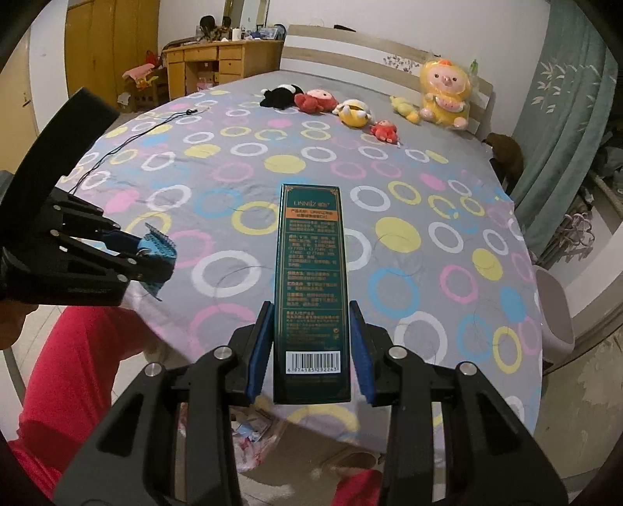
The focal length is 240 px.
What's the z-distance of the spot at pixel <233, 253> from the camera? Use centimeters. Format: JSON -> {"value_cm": 40.8}
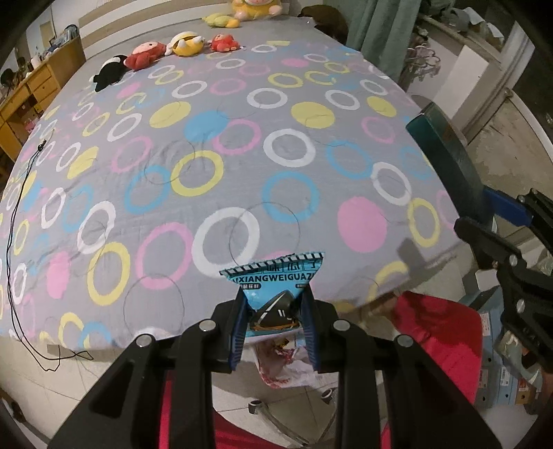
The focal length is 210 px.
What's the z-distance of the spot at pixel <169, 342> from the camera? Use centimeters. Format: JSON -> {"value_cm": 7.0}
